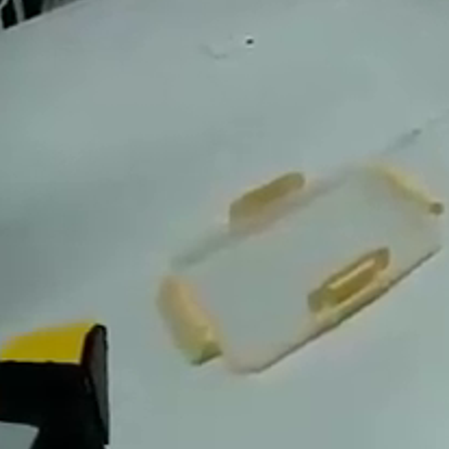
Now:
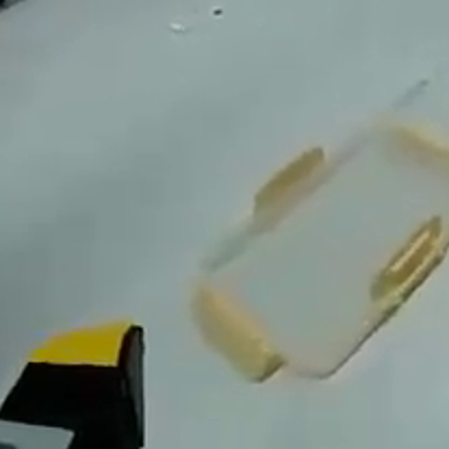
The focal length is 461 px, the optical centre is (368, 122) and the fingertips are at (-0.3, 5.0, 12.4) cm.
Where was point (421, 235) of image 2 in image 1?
[365, 262]
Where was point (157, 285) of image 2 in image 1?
[130, 270]
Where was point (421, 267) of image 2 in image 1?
[365, 291]
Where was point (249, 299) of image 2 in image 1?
[208, 293]
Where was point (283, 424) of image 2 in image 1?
[207, 404]
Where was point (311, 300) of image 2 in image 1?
[260, 304]
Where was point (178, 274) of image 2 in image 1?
[151, 263]
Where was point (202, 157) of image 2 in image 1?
[201, 168]
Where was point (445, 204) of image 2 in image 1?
[404, 241]
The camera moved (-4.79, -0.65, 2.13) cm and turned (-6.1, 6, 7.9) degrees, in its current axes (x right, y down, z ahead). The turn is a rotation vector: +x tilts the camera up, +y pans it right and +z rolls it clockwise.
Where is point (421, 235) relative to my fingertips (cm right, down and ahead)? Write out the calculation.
Match in image 1: (365, 262)
Lens distortion: small
Corrected for the turn = (365, 262) rotated by (6.1, -6, -7.9) degrees = (333, 213)
Shift in x = 333 - 421 = -88 px
Pixels from centre = 333 - 368 = -35 px
Depth = (focal length · move right - pixels from centre · move ahead) / shift = (461 · (-4.79) - (-35) · 2.13) / (-88) = (-2208.19 - (-74.55)) / (-88) = -2133.64 / (-88) = 24.2 cm
Right of the camera ≈ 2.9 cm
Down from the camera ≈ 6.1 cm
From the fingertips = (right, down, depth) - fingertips = (2.9, 6.1, 24.2) - (-0.3, 5.0, 12.4) = (3.2, 1.1, 11.8) cm
Is that point where the fingertips would close? no
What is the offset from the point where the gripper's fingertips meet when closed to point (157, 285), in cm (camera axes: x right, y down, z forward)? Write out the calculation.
Match in image 1: (130, 270)
Lens distortion: too large to triangulate
Estimated depth ≈ 26.1 cm
Right of the camera ≈ -13.6 cm
Down from the camera ≈ 10.5 cm
From the fingertips = (right, down, depth) - fingertips = (-13.6, 10.5, 26.1) - (-0.3, 5.0, 12.4) = (-13.3, 5.5, 13.7) cm
Is that point where the fingertips would close? no
